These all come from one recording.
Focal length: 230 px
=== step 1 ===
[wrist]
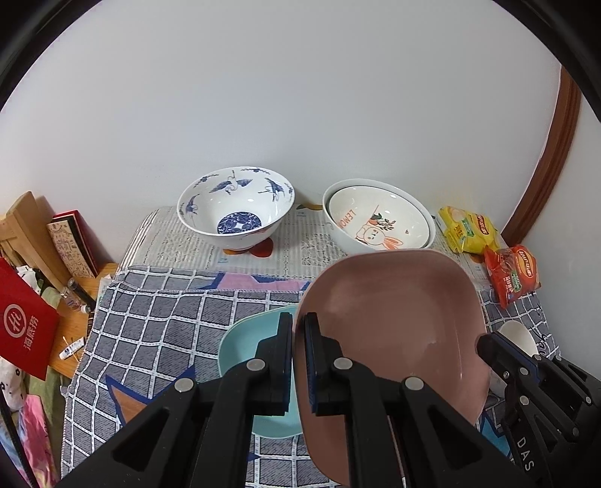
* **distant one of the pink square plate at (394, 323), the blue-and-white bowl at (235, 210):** blue-and-white bowl
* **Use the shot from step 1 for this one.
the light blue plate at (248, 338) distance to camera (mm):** 257
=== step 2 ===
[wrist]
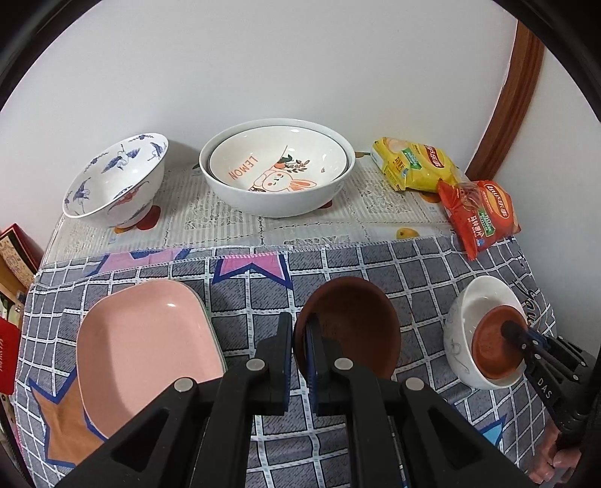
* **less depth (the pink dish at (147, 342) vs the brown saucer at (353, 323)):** brown saucer
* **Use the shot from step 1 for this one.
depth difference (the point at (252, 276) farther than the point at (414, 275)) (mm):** 174
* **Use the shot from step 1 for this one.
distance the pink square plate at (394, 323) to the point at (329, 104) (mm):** 343
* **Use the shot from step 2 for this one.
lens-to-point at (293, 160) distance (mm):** 335
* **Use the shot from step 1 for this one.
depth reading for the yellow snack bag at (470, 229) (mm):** 368
